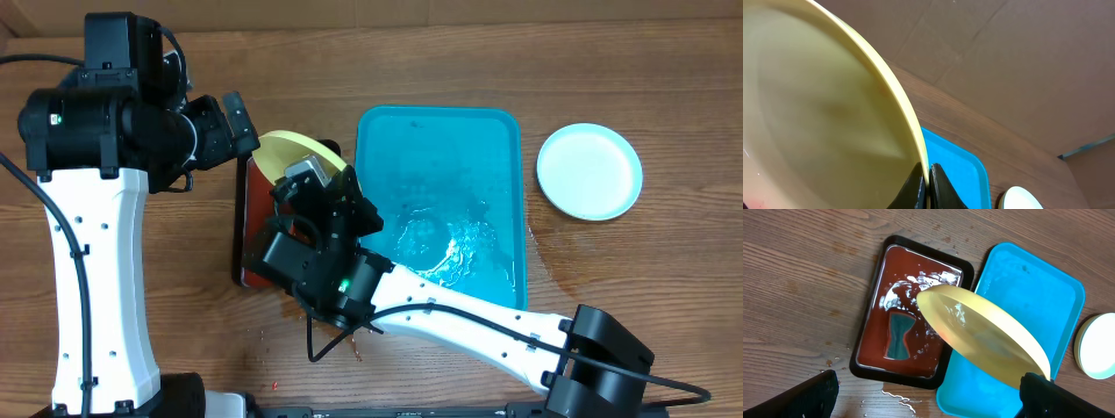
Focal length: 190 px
Which sits further from the lens, the dark red tray near (874, 313) or pixel (1007, 360)? Answer: dark red tray near (874, 313)
distance from camera to the dark teal sponge near (898, 334) (centimetres)? No need to be exact. Answer: 38
What's the range from the camera to pixel (788, 244) (centimetres)? No need to be exact. Answer: 33
Say which is more distant from the camera: pixel (779, 279) or pixel (1024, 243). Answer: pixel (1024, 243)
Camera-to-pixel (879, 265) range (centimetres)? No need to be exact. Answer: 37
what is distance between the dark teal sponge near (898, 334) and the dark red tray near (874, 313)
[centimetres] No need to be exact. Answer: 6
What's the depth to pixel (773, 310) (centimetres)? No need to be exact. Answer: 33
